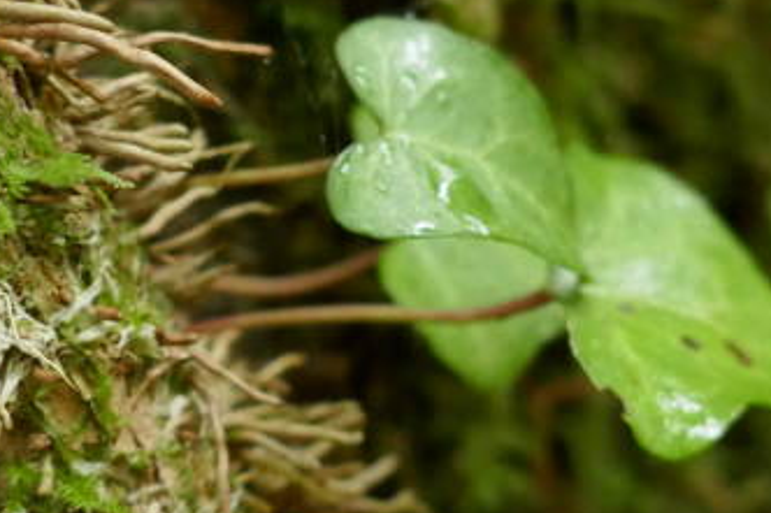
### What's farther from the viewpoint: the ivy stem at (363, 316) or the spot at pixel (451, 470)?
spot at pixel (451, 470)

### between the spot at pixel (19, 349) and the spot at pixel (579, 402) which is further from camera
spot at pixel (579, 402)

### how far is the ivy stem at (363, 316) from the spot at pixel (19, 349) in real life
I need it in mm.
26

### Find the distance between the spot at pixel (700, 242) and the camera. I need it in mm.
128

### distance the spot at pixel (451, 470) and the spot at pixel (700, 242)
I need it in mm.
33

